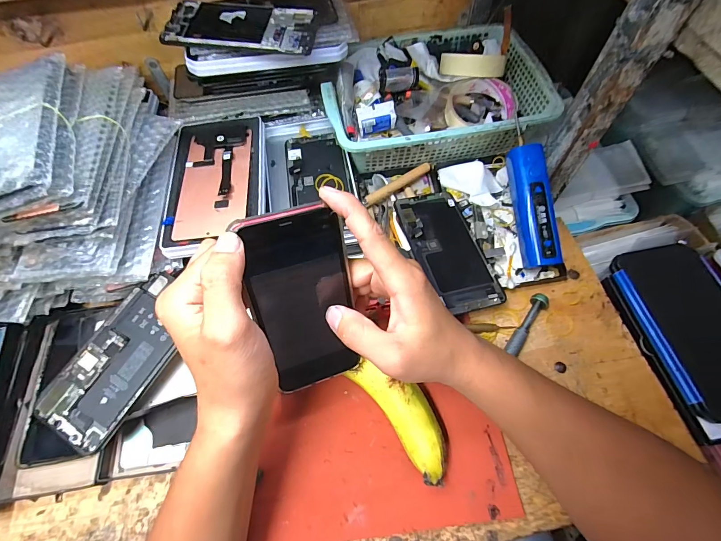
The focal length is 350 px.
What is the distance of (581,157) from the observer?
353 millimetres

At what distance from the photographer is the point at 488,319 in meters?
0.366

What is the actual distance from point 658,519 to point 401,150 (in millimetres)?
388

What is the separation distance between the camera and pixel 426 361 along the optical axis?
24.4cm

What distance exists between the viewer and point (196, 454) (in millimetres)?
219

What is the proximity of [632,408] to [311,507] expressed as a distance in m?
0.298

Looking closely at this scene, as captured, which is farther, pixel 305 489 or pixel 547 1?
pixel 547 1

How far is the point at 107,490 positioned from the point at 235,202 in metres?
0.284

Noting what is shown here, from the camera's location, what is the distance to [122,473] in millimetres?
314

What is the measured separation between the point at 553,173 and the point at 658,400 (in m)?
0.237

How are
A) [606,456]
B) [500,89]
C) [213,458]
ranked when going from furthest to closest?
[500,89]
[606,456]
[213,458]

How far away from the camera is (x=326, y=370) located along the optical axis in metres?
0.296

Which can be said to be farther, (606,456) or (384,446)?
(384,446)

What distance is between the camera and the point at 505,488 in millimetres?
295

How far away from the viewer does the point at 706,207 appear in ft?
1.669

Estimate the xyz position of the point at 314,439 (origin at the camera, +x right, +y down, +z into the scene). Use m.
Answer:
(-0.041, 0.152, 0.317)

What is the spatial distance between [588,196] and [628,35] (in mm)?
308

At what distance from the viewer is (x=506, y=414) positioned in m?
0.260

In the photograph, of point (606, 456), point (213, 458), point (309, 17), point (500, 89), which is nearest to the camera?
point (213, 458)

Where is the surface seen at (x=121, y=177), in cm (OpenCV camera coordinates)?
(-22.0, -8.5, 32.4)

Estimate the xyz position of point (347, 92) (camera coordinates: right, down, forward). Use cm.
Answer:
(-1.5, -21.9, 43.5)

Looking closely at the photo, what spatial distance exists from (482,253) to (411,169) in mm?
144

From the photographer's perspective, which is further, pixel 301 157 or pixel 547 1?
pixel 547 1
